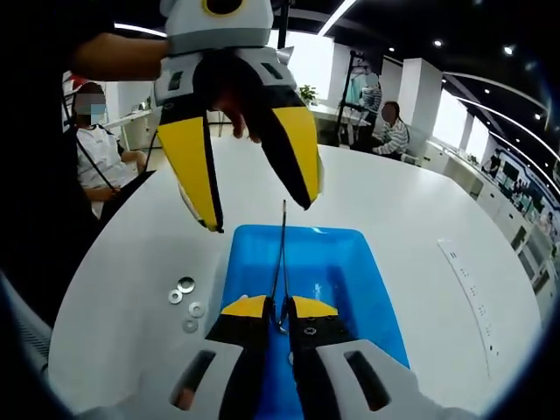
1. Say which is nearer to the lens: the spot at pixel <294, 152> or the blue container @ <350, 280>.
The spot at pixel <294, 152> is nearer the lens.
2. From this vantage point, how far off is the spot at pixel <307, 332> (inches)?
Around 2.7in.
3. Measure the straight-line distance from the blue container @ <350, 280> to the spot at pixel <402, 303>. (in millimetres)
Somewhere around 77mm.
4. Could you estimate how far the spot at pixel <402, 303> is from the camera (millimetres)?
It's about 160mm away.
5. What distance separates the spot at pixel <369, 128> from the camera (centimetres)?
Its depth is about 188.9cm.
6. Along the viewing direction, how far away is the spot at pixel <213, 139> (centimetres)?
Maybe 54.4cm.
